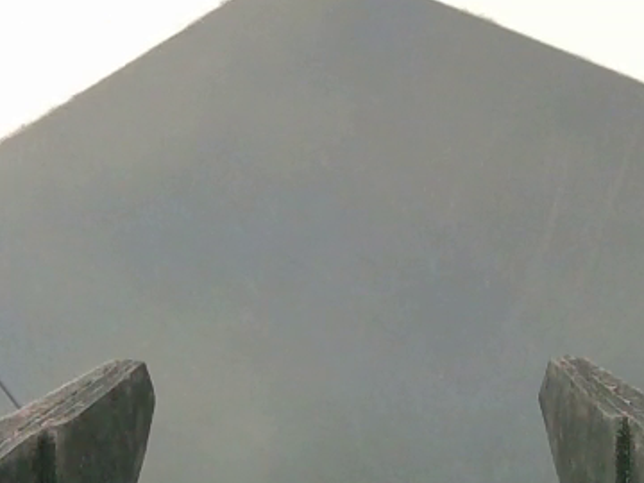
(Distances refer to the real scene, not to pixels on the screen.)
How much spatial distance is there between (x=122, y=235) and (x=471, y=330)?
14.9 centimetres

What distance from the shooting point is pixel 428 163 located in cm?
28.9

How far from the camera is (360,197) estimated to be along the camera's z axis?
0.931 ft

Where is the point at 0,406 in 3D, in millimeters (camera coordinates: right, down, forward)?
(-112, 58, 249)

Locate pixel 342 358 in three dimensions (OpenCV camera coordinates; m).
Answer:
(0.007, 0.040, 0.235)

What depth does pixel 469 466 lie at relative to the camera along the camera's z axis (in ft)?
0.663

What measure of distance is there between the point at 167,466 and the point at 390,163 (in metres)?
0.148

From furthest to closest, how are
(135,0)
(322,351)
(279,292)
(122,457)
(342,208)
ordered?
(135,0)
(342,208)
(279,292)
(322,351)
(122,457)

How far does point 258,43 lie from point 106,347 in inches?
7.23

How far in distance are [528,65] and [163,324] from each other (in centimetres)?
19.8

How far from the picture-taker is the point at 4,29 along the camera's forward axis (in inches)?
20.67

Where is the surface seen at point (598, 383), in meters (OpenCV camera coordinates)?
(0.048, 0.024, 0.117)

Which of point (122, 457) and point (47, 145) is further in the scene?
point (47, 145)

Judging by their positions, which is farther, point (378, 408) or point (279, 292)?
point (279, 292)

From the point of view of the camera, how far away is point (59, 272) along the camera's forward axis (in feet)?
0.942

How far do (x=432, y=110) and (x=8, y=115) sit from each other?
0.914 feet

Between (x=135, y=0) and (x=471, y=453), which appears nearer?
(x=471, y=453)

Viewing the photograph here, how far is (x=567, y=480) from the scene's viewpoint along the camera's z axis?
0.418 feet

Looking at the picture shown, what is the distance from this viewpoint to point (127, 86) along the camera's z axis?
0.363 metres

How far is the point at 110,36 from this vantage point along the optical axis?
19.36 inches

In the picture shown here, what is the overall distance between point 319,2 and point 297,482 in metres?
0.266

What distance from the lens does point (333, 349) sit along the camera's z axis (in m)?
0.238

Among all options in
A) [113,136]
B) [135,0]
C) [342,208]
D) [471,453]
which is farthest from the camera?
[135,0]
